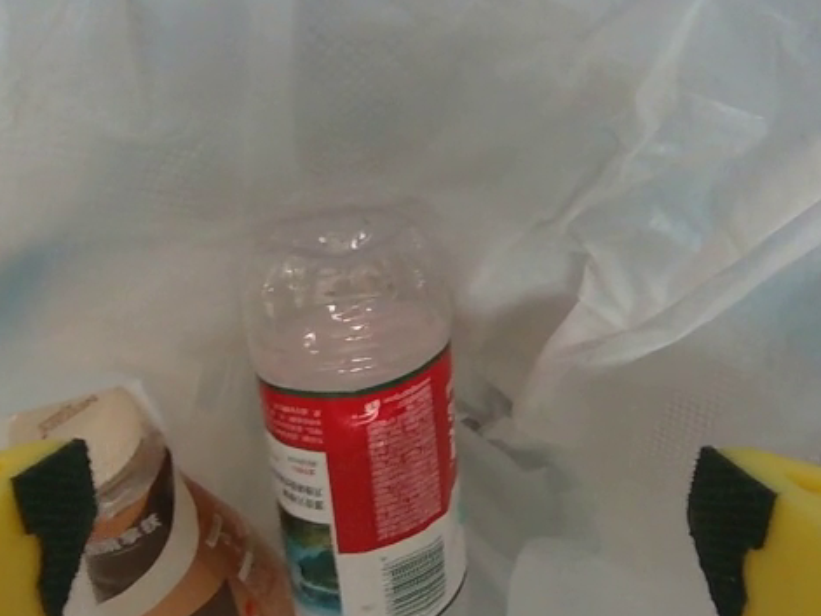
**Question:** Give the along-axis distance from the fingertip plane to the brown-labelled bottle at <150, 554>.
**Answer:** Along the tool axis, the brown-labelled bottle at <150, 554> sits beyond the tool tip by 6.3 centimetres.

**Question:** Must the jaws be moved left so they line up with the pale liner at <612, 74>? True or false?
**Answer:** False.

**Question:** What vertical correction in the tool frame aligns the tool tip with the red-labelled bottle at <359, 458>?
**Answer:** In the gripper frame, the vertical correction needed to align with the red-labelled bottle at <359, 458> is 7.3 centimetres down.

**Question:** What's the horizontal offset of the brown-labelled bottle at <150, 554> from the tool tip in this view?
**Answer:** The lateral offset of the brown-labelled bottle at <150, 554> from the gripper fingertips is 6.8 centimetres left.

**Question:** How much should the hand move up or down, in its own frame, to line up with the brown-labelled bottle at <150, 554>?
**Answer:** The TCP, moving up or down in gripper coordinates to center on the brown-labelled bottle at <150, 554>, needs to go 9.9 centimetres down.

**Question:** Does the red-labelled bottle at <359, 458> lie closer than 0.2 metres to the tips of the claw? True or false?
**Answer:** True.

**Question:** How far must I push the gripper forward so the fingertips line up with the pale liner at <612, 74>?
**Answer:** For the fingertips to be even with the pale liner at <612, 74>, the arm must advance 7.1 centimetres.

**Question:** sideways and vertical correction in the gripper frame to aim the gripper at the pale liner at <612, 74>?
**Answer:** Aligning the claw with the pale liner at <612, 74> in the gripper's own frame takes 4.5 centimetres right and 3.8 centimetres up.

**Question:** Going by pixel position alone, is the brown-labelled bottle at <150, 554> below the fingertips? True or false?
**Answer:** True.

